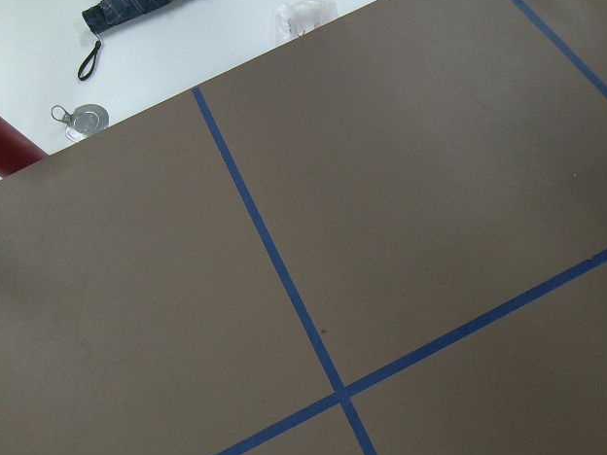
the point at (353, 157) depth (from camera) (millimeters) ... 504
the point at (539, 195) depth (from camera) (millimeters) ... 460
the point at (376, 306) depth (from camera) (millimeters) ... 442
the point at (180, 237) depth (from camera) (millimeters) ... 496
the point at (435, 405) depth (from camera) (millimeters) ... 404
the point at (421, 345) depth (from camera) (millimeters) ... 424
